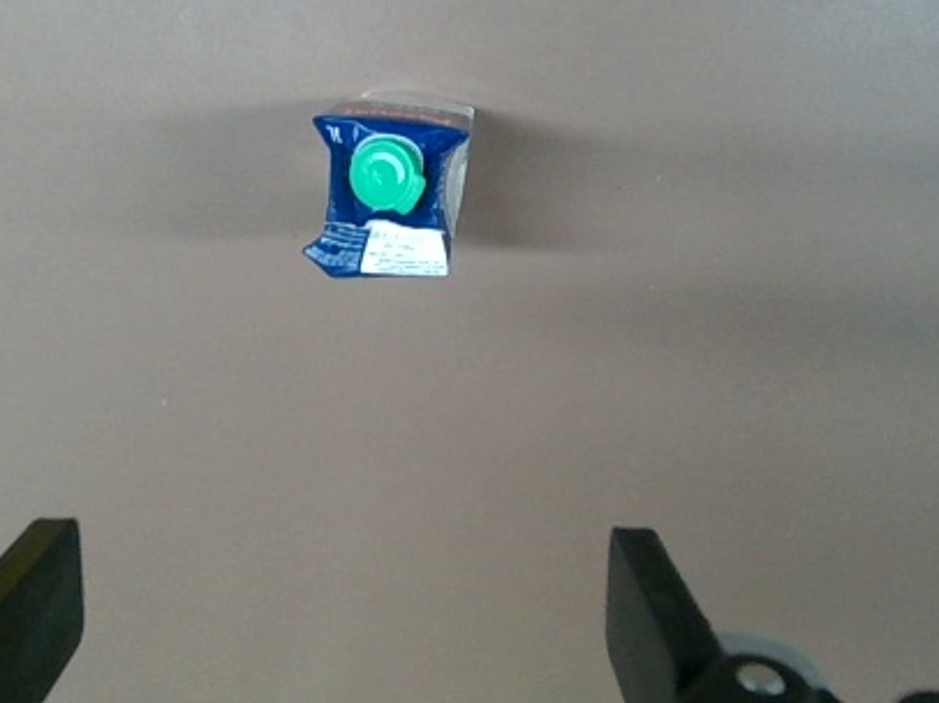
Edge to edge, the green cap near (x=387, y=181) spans 3 centimeters.
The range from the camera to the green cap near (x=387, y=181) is 39 centimeters.
